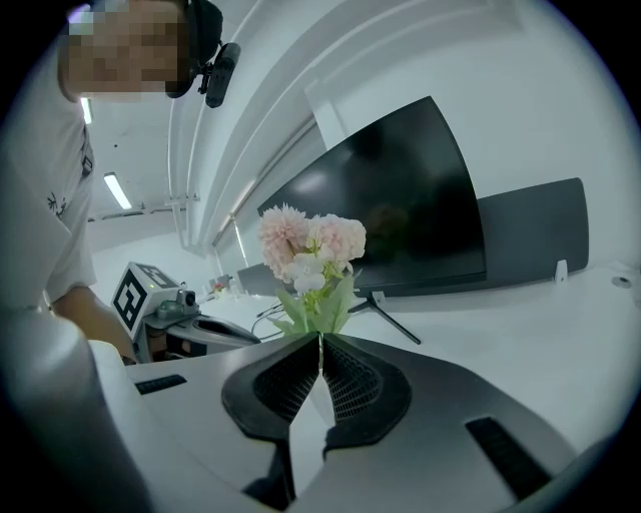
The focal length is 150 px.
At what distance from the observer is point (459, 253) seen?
0.224 metres

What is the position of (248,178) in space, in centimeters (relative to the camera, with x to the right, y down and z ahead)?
(-68.1, -72.2, 124.4)

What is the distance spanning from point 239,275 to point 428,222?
4.683 feet

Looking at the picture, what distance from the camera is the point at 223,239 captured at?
2305 millimetres

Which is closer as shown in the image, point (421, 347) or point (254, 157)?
point (421, 347)

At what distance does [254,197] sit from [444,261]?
152.1cm

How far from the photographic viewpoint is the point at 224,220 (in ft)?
6.562

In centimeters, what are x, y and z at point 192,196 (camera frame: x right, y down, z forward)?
(-147.3, -67.8, 135.5)

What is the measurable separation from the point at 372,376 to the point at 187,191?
2.067 metres

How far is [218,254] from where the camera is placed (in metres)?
2.785

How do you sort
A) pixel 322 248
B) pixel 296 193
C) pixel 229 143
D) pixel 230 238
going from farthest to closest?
pixel 230 238 > pixel 229 143 > pixel 296 193 > pixel 322 248

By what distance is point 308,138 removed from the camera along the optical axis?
79.7 centimetres

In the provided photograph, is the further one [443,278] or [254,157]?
[254,157]

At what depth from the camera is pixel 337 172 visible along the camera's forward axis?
1.056 feet

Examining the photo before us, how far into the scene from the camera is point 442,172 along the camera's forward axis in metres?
0.203

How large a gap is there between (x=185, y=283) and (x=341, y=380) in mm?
3928

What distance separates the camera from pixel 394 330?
1.066 feet

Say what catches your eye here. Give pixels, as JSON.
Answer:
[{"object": "flowers", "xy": [311, 251]}]
